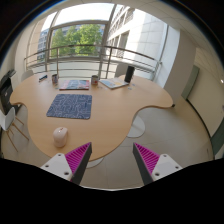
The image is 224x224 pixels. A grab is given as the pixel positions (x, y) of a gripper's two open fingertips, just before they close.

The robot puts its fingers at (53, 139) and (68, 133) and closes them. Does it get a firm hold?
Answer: Yes

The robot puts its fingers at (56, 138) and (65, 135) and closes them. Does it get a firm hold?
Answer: No

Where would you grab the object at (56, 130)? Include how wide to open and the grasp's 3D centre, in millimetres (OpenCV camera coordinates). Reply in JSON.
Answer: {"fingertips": [[52, 136], [68, 137]], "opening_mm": 87, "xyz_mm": [-252, 125, 359]}

